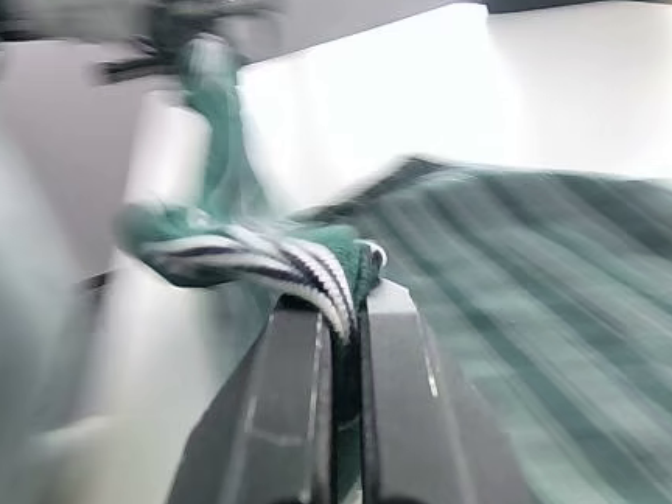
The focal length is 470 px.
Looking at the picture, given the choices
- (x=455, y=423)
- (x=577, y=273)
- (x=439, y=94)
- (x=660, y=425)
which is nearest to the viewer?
(x=455, y=423)

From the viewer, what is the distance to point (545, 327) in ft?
0.737

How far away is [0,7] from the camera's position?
0.375 metres

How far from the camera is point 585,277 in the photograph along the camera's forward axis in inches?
9.72

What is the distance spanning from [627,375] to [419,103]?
40.4 centimetres

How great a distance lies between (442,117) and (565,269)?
10.87 inches

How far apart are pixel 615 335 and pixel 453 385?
0.602 feet

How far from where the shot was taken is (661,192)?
0.915 feet

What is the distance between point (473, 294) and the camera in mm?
255

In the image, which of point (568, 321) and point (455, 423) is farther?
point (568, 321)

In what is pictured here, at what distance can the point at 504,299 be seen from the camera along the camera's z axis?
0.247 metres

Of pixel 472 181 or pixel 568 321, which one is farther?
pixel 472 181

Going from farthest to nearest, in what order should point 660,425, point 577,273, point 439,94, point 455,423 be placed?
point 439,94, point 577,273, point 660,425, point 455,423

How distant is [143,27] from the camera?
0.376 m

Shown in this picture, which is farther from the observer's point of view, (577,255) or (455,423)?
(577,255)

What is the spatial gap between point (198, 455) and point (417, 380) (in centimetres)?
3.0

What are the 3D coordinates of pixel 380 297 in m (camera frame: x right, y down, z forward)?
(0.007, 0.008, 0.078)

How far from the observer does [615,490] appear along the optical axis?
0.154 meters

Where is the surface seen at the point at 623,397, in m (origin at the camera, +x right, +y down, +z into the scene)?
(0.113, 0.057, 0.183)

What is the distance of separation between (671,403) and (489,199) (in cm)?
16.8

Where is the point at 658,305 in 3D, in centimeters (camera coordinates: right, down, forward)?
(15.0, 2.5, 22.0)

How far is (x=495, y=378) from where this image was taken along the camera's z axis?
20.4 centimetres

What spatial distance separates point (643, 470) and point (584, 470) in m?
0.018
